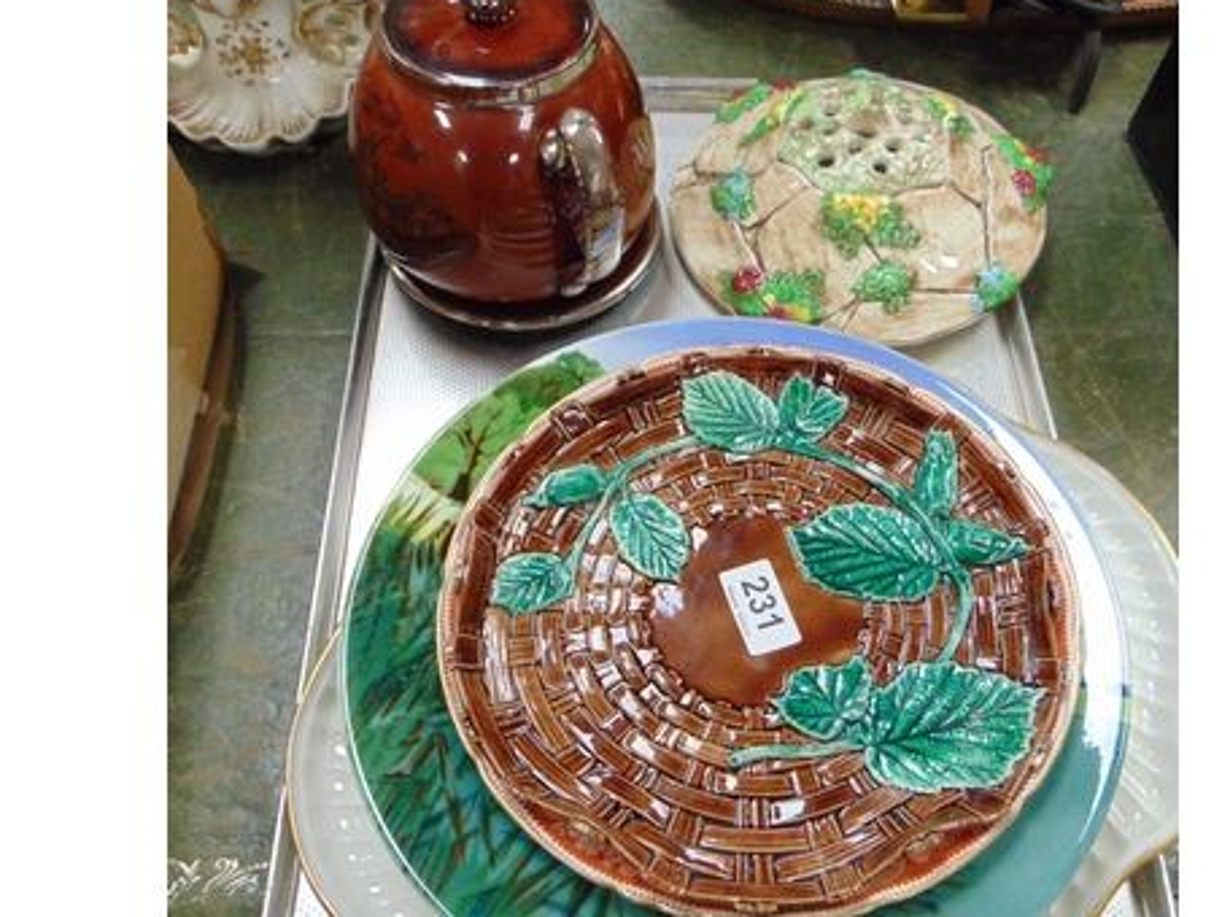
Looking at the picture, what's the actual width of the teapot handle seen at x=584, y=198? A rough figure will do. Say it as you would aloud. twenty-six millimetres
